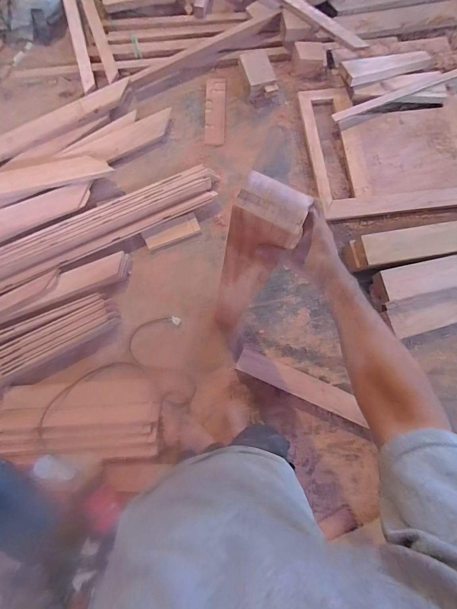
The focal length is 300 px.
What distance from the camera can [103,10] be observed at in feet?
5.285

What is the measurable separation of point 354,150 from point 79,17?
5.198 feet

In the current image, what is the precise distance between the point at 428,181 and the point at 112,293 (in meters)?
1.618

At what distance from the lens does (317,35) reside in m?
1.571

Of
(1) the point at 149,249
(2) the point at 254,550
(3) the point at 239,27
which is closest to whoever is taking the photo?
(2) the point at 254,550

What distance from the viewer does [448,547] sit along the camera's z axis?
0.666ft

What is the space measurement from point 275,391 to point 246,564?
43.69 inches

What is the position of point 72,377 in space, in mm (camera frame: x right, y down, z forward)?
(-714, 334, 1396)

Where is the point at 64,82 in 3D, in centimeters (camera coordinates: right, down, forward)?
(-84.7, -114.6, 157.2)

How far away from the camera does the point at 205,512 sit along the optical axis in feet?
1.207

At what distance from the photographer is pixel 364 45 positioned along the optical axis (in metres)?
1.574

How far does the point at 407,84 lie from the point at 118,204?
5.019 feet

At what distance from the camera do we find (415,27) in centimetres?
159.3

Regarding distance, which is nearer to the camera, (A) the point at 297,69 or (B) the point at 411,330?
(B) the point at 411,330

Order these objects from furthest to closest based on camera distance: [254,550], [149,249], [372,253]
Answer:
[149,249] → [372,253] → [254,550]

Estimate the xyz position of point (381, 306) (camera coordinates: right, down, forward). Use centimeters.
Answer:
(68.9, 1.0, 136.8)

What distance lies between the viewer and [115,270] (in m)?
1.426

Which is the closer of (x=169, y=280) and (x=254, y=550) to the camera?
(x=254, y=550)

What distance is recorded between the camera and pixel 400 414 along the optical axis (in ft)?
1.140

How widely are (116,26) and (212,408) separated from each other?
2.015 m

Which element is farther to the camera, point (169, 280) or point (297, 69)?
point (297, 69)

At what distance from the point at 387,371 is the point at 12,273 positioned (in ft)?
5.191

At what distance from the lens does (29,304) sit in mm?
1349
